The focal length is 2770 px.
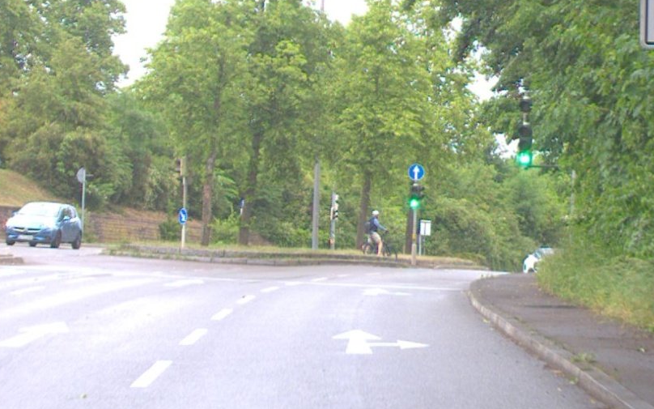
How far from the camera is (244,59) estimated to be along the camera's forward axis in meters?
78.7

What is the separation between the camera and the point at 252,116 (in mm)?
78890

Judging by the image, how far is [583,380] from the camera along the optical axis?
20649 mm

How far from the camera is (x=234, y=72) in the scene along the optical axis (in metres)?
78.8

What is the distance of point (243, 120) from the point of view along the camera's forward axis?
7866cm

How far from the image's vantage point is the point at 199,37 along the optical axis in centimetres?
7809

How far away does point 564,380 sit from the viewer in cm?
2063

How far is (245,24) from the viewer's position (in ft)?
258

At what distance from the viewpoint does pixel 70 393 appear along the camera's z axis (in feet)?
62.0
